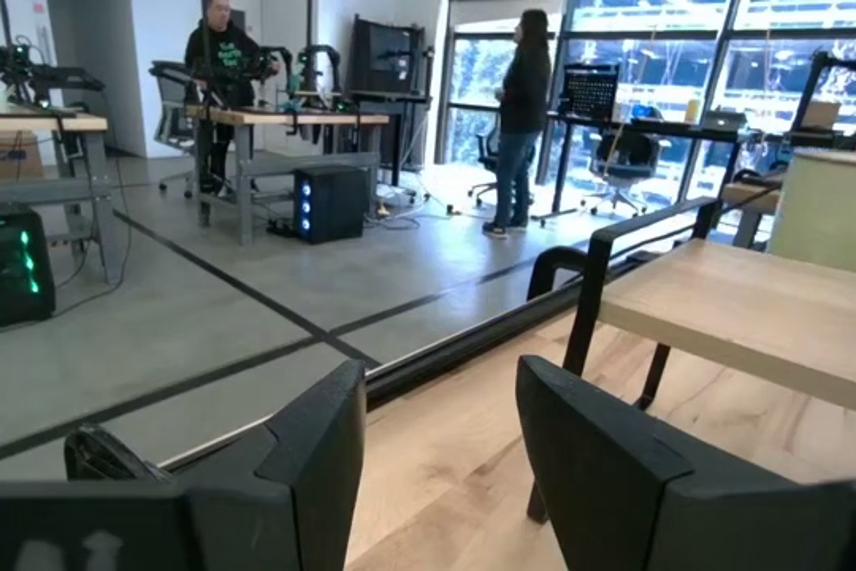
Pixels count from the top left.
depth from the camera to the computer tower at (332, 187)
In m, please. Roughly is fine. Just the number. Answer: 3.4
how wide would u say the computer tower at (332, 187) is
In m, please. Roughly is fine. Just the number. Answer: 0.5
